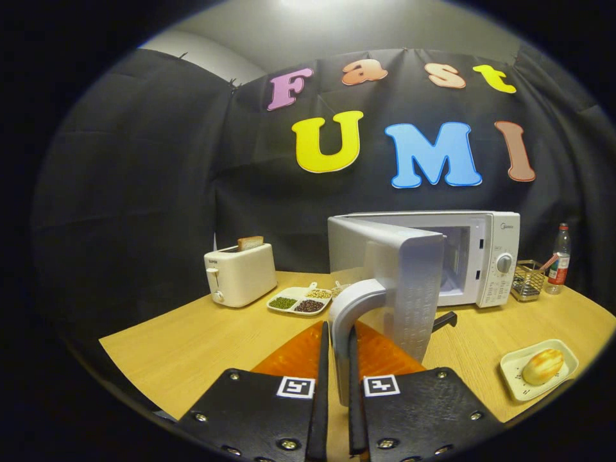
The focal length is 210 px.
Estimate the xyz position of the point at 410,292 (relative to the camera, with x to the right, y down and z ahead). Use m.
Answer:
(0.058, 0.040, 0.104)

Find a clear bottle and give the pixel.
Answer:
(559, 260)

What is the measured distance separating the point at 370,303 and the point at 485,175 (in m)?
0.76

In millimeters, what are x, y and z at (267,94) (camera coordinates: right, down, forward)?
(-260, -860, 912)

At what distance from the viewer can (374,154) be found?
2.307 feet

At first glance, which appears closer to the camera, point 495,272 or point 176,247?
point 495,272

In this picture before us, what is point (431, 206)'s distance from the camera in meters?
0.62

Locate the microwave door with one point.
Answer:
[400,282]

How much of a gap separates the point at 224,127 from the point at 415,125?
989 millimetres

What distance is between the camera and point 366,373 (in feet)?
0.24

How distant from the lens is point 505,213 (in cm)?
26.6

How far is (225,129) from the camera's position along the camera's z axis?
1.00 meters

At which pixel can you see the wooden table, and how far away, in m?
(191, 346), 0.318 m

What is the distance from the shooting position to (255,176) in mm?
914

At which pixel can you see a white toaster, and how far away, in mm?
(240,276), 525 mm

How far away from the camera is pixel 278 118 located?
877mm

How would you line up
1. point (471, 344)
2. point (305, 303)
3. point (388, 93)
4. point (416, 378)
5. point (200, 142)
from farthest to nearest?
point (200, 142), point (388, 93), point (305, 303), point (471, 344), point (416, 378)

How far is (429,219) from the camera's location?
35.6 cm

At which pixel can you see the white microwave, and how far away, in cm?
(486, 257), 30.2 cm

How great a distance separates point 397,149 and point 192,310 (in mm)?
910

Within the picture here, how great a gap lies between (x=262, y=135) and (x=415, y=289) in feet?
3.35

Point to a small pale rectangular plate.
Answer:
[566,359]

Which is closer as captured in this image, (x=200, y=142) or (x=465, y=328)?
(x=465, y=328)
